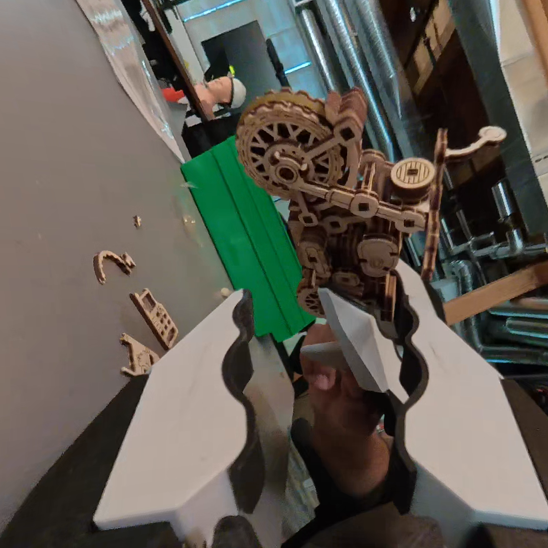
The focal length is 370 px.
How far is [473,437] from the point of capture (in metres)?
0.065

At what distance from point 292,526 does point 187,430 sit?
1.051 feet

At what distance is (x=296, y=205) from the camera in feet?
0.446

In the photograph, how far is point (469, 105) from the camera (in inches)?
157.04

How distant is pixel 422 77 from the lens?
14.833 feet

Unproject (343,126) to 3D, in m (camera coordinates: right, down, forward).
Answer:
(0.020, -0.038, 0.104)

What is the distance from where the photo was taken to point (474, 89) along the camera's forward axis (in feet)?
12.623

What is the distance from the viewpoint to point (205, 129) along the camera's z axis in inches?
132.52

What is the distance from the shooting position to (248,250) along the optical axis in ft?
1.794

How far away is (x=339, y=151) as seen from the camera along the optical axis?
0.372 ft

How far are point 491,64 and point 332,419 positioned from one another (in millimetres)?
3052

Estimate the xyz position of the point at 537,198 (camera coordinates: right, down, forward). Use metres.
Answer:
(1.863, -0.519, 2.409)

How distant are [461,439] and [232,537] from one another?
47 millimetres

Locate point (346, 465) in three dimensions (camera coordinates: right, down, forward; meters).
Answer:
(0.073, 0.192, 0.332)

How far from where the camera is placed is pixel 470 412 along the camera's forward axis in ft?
0.234
